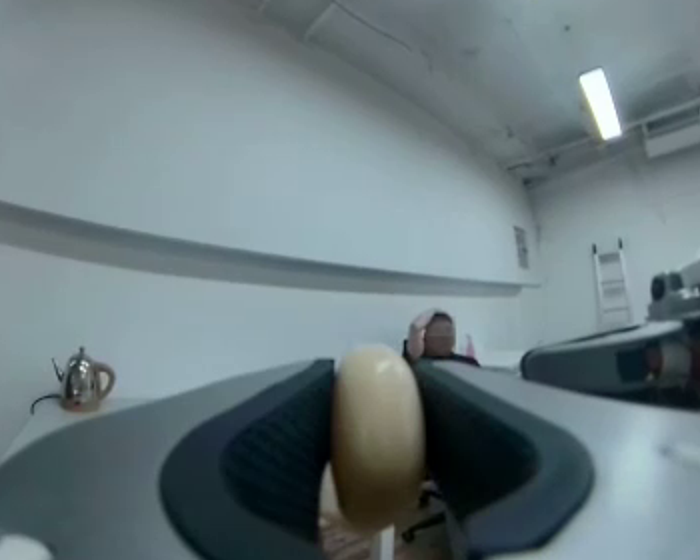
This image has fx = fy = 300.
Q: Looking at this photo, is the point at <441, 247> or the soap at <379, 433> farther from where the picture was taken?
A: the point at <441, 247>
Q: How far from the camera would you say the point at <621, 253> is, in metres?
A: 2.80 m
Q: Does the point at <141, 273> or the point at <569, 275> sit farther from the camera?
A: the point at <569, 275>
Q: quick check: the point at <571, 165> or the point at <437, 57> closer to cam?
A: the point at <437, 57>
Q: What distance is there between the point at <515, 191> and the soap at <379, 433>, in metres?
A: 4.10 m
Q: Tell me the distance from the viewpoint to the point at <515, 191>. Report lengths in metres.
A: 3.42 m
